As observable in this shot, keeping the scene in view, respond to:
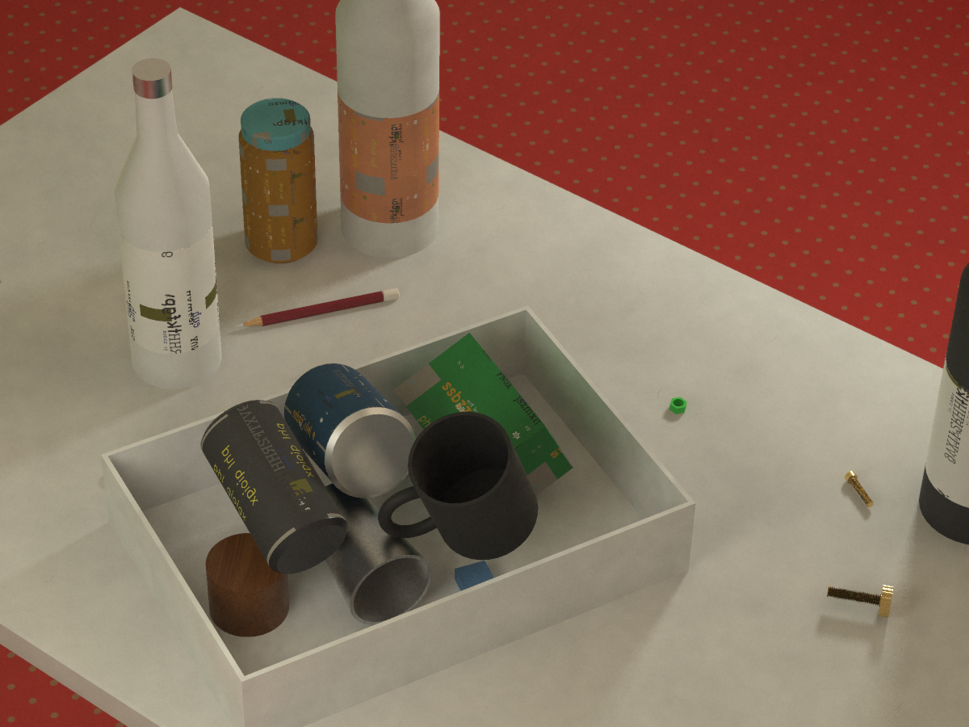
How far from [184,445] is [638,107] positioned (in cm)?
162.5

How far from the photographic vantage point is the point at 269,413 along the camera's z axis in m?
1.896

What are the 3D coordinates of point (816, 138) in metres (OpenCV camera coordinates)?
(0.455, -0.308, 3.437)

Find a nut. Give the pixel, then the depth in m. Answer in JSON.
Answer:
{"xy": [678, 402], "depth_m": 2.105}

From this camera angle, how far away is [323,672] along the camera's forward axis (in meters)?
1.817

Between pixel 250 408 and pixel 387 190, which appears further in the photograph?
pixel 387 190

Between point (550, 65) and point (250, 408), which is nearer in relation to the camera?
point (250, 408)

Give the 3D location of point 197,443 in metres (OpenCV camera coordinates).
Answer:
(-0.227, 0.063, 1.984)

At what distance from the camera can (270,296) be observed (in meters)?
2.202

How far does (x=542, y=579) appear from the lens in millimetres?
1879

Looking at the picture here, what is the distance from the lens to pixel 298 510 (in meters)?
1.846

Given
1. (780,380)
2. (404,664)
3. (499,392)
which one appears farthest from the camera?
(780,380)

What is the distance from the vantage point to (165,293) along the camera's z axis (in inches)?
80.30

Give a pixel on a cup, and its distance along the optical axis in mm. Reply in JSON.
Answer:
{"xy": [375, 565], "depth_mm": 1870}

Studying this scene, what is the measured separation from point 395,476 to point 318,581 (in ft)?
0.347

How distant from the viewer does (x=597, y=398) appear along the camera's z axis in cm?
200.7

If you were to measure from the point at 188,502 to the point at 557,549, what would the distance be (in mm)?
298

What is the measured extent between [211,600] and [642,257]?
565 millimetres

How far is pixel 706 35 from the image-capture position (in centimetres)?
361.5
